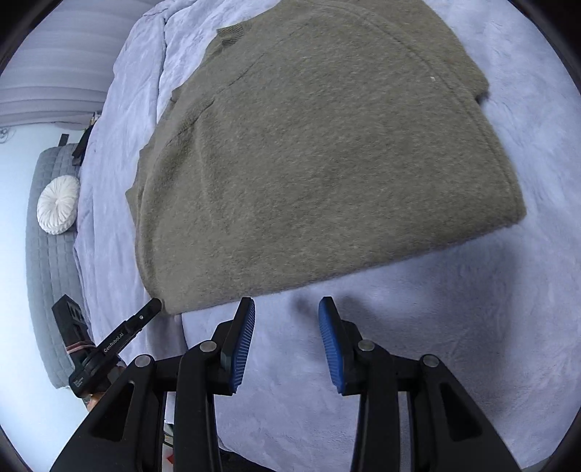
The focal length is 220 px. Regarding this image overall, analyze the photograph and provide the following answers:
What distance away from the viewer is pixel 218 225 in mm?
173

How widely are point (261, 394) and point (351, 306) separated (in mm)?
116

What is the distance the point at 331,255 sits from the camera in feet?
0.399

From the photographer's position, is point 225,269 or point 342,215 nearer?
point 342,215

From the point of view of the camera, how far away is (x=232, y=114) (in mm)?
158

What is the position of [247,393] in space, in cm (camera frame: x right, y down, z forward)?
(-3.4, 13.1, 17.0)

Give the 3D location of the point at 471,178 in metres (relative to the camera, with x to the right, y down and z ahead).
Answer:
(0.089, -0.033, 0.076)

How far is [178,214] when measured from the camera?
20.7 cm

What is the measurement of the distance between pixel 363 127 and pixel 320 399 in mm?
175

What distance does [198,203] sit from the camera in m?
0.186

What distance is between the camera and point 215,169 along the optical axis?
171 mm

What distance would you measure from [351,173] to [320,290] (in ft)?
0.224

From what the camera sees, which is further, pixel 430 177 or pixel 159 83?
pixel 159 83

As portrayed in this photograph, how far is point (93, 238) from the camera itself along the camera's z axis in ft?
1.890

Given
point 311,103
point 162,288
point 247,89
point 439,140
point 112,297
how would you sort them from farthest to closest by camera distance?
1. point 112,297
2. point 162,288
3. point 247,89
4. point 311,103
5. point 439,140

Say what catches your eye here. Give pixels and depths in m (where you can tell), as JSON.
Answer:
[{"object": "round white cushion", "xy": [58, 205]}, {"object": "grey quilted bench", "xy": [55, 272]}, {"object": "sweater", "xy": [309, 153], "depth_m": 0.125}]

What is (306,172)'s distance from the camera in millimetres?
127
